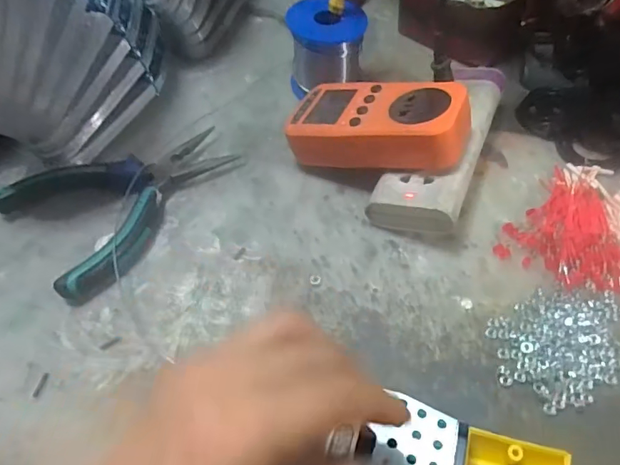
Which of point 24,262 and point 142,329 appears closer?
point 142,329

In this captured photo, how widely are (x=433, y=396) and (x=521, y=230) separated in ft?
0.457

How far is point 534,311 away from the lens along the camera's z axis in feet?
0.915

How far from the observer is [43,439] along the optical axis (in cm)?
25.5

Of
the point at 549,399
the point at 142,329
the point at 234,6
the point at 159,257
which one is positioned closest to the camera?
the point at 549,399

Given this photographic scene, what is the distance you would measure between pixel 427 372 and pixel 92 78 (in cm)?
30.1

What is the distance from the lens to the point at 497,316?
0.922ft

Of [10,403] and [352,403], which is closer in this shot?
[352,403]

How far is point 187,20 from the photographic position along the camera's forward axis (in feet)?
1.415

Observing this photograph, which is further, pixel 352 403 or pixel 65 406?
pixel 65 406

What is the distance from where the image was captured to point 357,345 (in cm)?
27.8

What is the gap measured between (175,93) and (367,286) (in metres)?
0.254

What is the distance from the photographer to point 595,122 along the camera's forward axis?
0.379 metres

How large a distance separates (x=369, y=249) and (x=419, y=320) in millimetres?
62

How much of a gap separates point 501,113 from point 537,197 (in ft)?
0.326

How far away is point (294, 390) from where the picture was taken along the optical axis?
0.150 m

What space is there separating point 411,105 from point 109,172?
21.5 cm

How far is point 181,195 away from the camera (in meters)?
0.352

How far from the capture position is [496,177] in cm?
35.3

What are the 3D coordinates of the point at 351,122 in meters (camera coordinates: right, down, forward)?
(0.029, -0.076, 0.318)

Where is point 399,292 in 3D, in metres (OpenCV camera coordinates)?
(0.060, 0.039, 0.298)

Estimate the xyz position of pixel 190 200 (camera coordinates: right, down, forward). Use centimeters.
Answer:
(-8.5, -2.3, 35.1)

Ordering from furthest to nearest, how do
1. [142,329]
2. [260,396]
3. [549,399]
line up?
1. [142,329]
2. [549,399]
3. [260,396]
